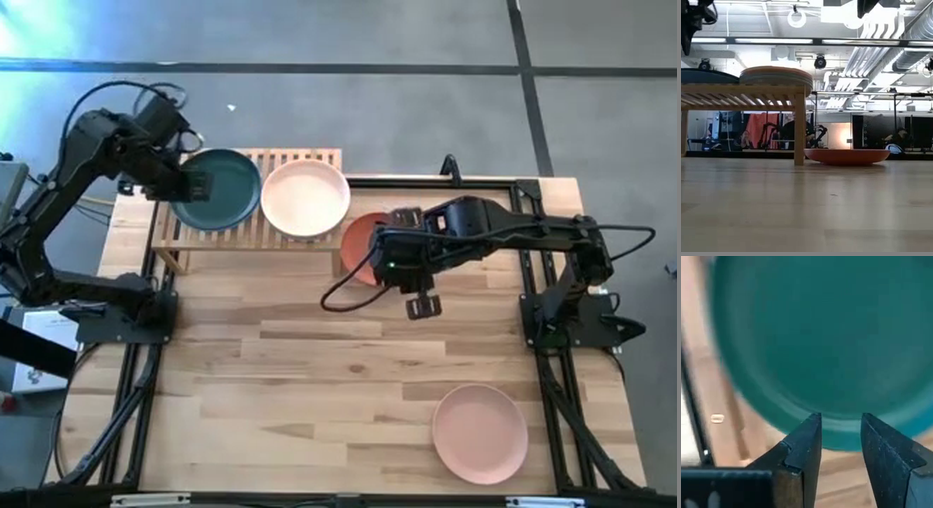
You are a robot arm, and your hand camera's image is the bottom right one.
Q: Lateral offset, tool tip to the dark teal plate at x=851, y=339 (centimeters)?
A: Something like 1.1 cm right.
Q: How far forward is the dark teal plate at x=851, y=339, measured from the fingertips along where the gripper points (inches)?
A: 3.2 in ahead.
